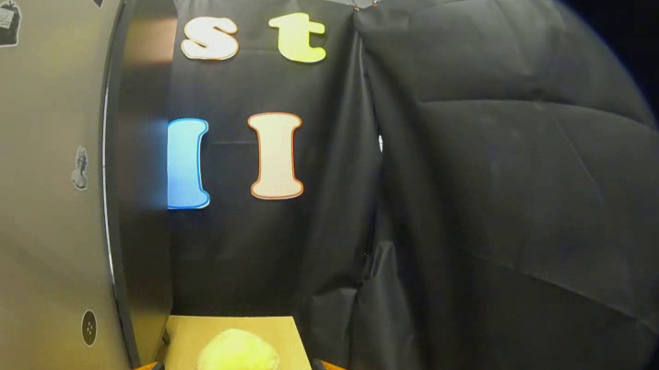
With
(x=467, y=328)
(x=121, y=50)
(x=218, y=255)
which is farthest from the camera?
(x=218, y=255)

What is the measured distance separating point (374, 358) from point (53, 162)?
884 millimetres

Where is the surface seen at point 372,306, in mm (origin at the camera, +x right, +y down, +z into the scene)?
(148, 395, 805)

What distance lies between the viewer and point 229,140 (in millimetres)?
827

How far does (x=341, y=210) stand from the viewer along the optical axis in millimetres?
919

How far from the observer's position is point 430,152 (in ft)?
2.414

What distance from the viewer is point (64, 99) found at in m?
0.168

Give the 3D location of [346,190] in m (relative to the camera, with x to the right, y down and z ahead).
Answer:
(0.053, 0.017, 0.928)

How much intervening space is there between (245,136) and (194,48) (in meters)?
0.393

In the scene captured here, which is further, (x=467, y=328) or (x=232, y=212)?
(x=232, y=212)

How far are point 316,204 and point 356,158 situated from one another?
210mm

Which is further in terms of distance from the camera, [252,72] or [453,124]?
[252,72]

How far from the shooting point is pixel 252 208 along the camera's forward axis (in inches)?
33.11

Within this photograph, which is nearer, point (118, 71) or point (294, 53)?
point (118, 71)

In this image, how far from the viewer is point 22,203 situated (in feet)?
0.379

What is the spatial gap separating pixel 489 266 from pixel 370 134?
0.570 m

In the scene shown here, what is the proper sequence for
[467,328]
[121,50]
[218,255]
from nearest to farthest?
[121,50] < [467,328] < [218,255]

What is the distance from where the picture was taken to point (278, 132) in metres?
0.888

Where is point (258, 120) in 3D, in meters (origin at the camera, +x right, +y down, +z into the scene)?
(-0.202, -0.230, 0.866)

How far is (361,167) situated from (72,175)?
31.89 inches

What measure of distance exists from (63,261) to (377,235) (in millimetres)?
839

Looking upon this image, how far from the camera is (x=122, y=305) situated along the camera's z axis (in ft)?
0.843

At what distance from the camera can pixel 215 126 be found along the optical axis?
812 mm
